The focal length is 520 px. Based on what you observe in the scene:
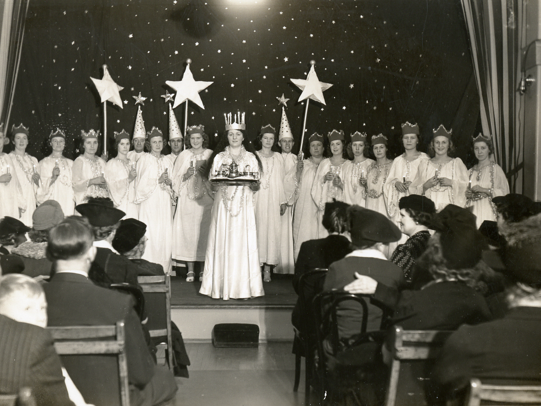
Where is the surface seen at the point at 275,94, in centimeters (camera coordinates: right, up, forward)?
(8, 161, 765)

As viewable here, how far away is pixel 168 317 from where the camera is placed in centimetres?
328

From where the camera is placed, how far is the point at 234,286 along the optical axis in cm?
514

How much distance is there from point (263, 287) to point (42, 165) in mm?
3319

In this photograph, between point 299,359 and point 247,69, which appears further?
point 247,69

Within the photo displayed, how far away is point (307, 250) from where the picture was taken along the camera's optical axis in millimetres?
3591

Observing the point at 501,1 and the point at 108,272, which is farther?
the point at 501,1

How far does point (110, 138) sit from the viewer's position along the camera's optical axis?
748 cm

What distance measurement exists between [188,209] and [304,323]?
3882mm

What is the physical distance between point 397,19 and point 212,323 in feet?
16.6

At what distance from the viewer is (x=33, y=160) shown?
6.54 metres

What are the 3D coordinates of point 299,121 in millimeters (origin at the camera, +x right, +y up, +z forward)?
(432, 1196, 7639)

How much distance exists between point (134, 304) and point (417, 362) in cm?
128

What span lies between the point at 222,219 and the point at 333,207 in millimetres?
2123

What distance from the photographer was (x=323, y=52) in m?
7.55

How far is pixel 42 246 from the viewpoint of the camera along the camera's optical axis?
338cm

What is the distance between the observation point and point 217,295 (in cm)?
512

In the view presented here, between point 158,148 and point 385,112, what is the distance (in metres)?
3.32

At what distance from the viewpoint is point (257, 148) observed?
7.58 m

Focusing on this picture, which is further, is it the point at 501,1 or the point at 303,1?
the point at 303,1

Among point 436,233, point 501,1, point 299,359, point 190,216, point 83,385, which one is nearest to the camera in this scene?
point 83,385

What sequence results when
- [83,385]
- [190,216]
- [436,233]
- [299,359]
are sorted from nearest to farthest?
[83,385] < [436,233] < [299,359] < [190,216]

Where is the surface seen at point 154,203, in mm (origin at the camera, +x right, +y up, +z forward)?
(-1520, 0, 6770)
